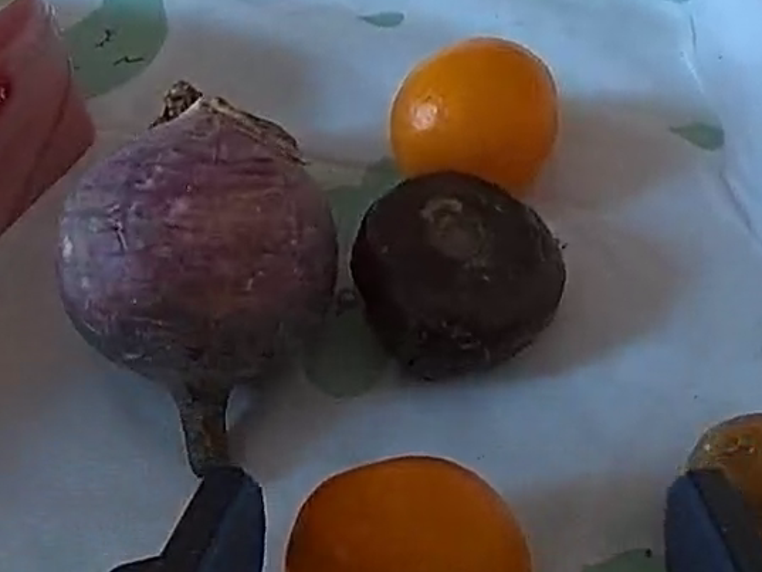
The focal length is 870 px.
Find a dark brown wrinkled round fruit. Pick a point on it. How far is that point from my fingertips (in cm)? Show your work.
Where the fingertips would meet: pixel (466, 501), depth ~ 12.9 cm
Dark brown wrinkled round fruit: pixel (460, 273), depth ~ 15.3 cm
Ahead = object depth - fingertip depth = 15.3 - 12.9 = 2.4 cm
Right of the fingertips ~ -0.1 cm
Down from the fingertips ~ -3.4 cm
Distance = sqrt(ahead**2 + right**2 + down**2) = sqrt(2.4**2 + (-0.1)**2 + (-3.4)**2) = 4.2 cm
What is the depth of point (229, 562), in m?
0.096
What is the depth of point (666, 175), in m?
0.199
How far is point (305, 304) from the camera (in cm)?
14.4
